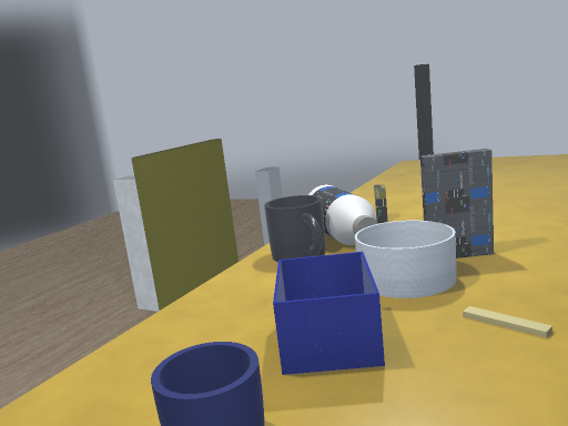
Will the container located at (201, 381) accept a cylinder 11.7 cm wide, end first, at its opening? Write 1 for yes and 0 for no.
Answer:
0
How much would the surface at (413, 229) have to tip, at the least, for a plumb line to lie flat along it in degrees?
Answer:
0
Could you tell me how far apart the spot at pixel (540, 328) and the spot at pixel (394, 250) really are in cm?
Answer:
14.3
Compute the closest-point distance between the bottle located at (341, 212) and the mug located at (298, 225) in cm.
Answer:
0.7
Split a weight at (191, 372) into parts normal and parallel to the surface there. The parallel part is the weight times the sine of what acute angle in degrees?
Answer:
89
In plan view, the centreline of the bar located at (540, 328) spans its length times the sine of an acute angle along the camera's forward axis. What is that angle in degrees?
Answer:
47
